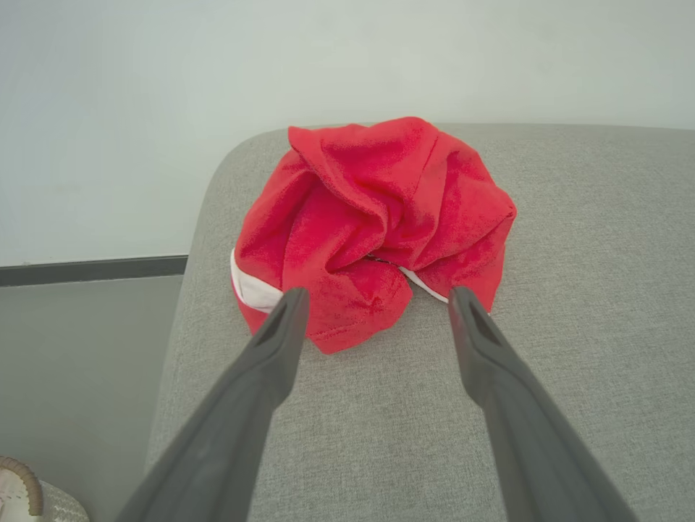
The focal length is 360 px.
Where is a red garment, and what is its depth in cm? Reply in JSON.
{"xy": [383, 201], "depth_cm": 16.2}
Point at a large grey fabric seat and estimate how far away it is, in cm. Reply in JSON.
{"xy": [672, 314], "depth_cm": 21.5}
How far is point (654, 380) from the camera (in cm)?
19.4
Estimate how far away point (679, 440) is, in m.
0.178
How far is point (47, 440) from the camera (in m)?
0.456
